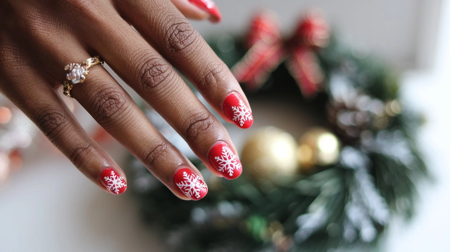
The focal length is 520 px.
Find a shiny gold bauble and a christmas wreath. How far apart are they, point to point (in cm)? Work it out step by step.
Shiny gold bauble: pixel (270, 155), depth ≈ 60.0 cm
Christmas wreath: pixel (309, 169), depth ≈ 62.6 cm
Offset across the image ≈ 5.3 cm
Depth offset = 62.6 − 60.0 = 2.6 cm
Straight-line distance = √(offset across the image² + depth offset²) = √(5.3² + 2.6²) = 5.9 cm
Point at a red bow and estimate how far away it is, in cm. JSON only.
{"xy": [283, 51], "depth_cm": 73.8}
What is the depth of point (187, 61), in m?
0.373
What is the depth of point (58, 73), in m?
0.372
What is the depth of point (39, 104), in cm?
38.1
